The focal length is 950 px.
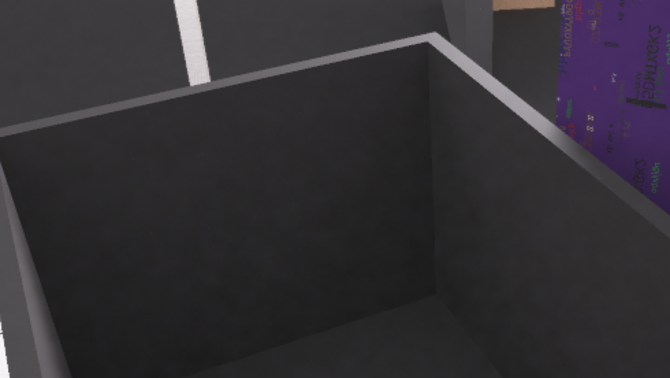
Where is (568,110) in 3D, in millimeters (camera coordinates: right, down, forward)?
(133, -45, 534)

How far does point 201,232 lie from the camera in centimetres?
64.8

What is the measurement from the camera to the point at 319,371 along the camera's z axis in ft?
2.269

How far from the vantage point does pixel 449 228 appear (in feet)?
2.268

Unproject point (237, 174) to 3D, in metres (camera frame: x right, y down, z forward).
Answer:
(-0.064, -0.009, 0.637)

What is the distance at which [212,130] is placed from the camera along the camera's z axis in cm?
61.5

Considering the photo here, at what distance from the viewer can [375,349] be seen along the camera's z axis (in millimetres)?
706

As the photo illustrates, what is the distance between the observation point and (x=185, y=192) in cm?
62.9

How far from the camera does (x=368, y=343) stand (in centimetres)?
71.3

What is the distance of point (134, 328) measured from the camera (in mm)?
665

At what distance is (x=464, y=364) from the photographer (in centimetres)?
68.2

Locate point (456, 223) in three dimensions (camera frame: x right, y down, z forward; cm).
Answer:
(8.7, 2.5, 67.6)
